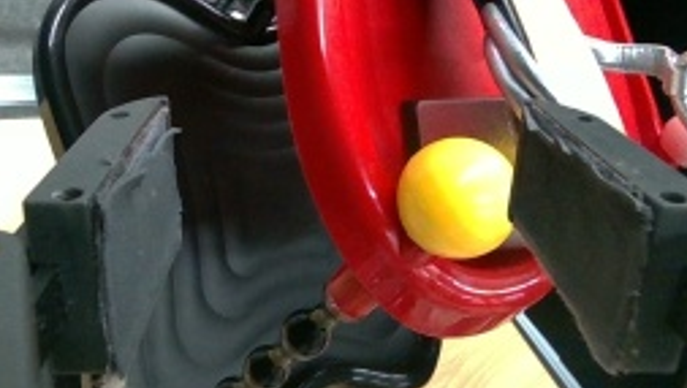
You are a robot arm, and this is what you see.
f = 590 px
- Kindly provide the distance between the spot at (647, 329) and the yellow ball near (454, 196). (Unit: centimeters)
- The distance is about 7.2 centimeters.
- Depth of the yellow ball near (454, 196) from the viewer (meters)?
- 0.150 meters or so.
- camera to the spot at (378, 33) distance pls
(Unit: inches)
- Depth: 7.6 inches.
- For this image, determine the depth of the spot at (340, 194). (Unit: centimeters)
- Approximately 16.5 centimeters.
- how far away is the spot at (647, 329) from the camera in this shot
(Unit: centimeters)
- I'd say 8.1 centimeters.
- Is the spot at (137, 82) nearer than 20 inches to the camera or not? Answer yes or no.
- Yes
